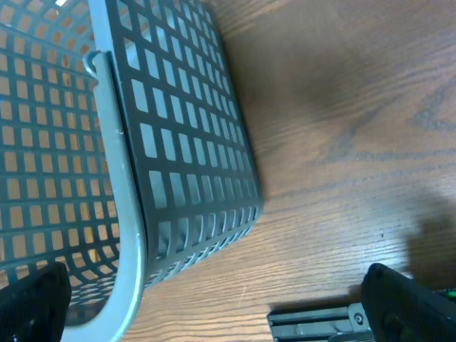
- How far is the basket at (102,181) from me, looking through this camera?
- It's 0.432 metres away.
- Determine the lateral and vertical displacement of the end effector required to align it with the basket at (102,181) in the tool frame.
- Move the gripper 0.155 metres left and 0.131 metres down.
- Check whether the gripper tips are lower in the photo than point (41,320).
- No.
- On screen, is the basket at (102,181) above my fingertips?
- Yes.
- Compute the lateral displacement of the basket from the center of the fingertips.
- 0.155 metres left, approximately.
